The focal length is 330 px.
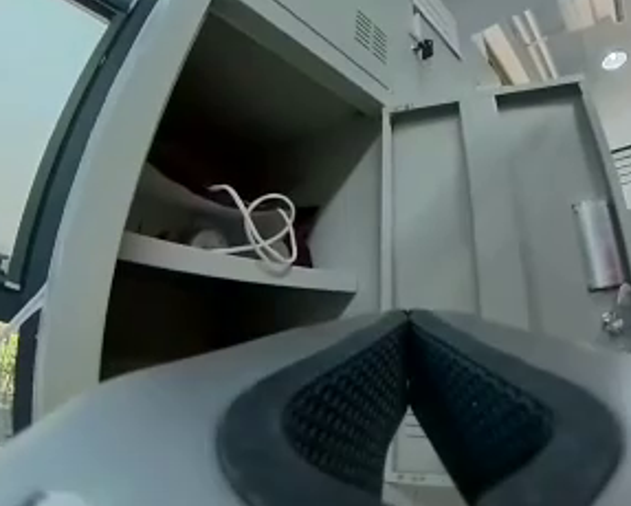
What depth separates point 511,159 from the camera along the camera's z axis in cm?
30.5

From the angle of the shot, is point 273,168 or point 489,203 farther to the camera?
point 273,168

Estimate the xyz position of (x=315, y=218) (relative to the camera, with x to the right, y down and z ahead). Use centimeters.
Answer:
(-0.1, -4.7, 47.8)

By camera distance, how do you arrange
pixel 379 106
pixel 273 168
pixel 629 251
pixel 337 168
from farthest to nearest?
pixel 273 168 > pixel 337 168 > pixel 379 106 > pixel 629 251

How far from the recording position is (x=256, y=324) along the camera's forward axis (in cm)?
55.9

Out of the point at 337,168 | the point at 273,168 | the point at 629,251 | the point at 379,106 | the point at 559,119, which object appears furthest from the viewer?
the point at 273,168

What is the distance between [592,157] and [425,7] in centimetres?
48.8

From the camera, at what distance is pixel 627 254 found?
22.7 cm

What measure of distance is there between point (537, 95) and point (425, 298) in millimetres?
265

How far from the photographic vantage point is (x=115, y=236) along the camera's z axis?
0.193 metres

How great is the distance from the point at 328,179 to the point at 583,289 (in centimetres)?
34.7

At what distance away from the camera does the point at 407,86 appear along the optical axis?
1.406 feet

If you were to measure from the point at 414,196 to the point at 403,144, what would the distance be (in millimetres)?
73

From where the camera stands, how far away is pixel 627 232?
0.228m

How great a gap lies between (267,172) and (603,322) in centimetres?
54.9

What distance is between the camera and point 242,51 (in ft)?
1.030

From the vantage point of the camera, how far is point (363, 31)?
36.8 centimetres

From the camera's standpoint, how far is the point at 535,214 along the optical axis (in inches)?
11.21

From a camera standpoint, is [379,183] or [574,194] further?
[379,183]

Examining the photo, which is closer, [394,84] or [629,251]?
[629,251]

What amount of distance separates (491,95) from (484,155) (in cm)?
8.0

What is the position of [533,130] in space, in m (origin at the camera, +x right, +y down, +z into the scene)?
(0.237, -0.126, 0.294)

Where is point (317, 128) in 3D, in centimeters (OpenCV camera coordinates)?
(-0.2, -18.5, 48.4)
